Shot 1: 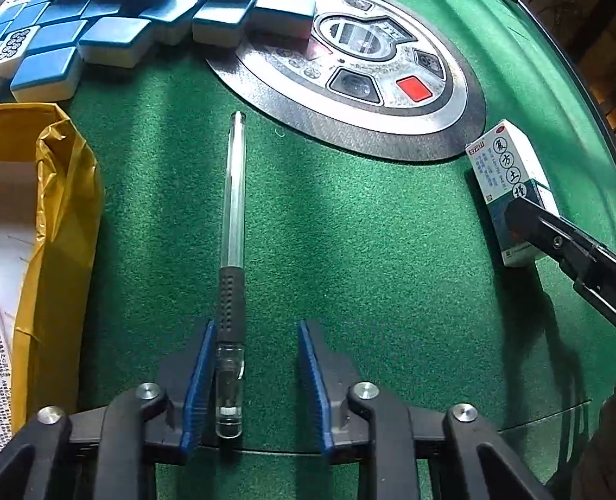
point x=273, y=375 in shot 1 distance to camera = 127 millimeters
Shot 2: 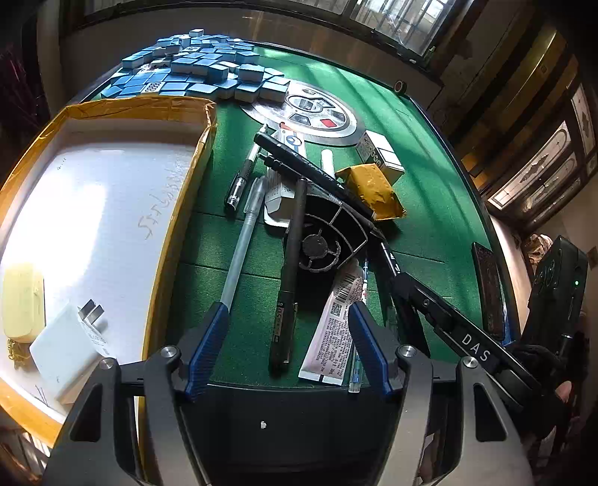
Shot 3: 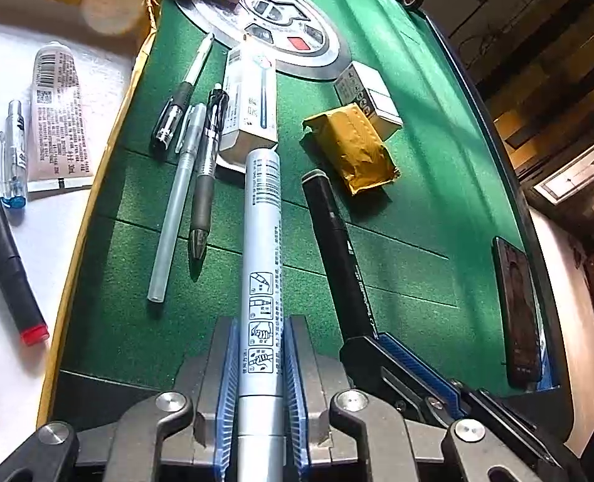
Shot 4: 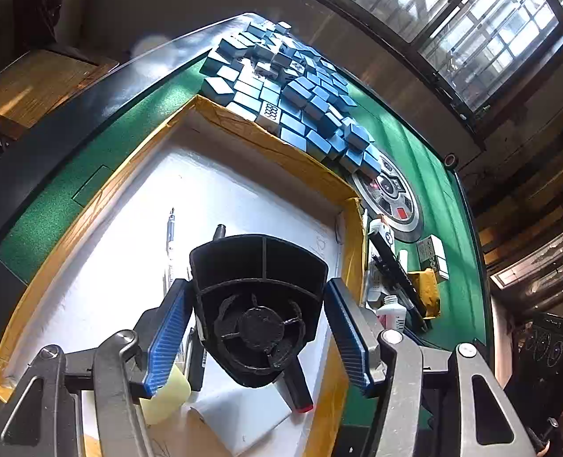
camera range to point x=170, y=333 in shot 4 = 85 millimeters
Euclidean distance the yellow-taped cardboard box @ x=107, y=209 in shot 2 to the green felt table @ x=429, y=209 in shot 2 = 403 millimeters
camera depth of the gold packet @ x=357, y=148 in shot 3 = 299 millimeters
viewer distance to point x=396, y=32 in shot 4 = 1135 millimeters
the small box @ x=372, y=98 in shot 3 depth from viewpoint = 334 millimeters
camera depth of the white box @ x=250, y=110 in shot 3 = 261 millimeters
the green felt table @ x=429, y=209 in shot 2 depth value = 299 millimeters
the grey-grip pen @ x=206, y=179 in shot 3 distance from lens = 225 millimeters
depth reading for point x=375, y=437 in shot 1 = 66 millimeters
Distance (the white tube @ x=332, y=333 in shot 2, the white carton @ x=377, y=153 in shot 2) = 228 millimeters
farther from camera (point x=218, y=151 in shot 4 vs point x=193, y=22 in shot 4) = Point x=193, y=22 in shot 4
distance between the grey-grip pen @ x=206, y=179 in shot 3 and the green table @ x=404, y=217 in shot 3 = 187 millimeters
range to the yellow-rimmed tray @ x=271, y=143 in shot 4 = 288 millimeters
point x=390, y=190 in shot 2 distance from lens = 239 millimeters
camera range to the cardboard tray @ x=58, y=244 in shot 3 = 159 millimeters
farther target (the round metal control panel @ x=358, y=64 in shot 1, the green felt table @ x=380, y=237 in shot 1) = The round metal control panel
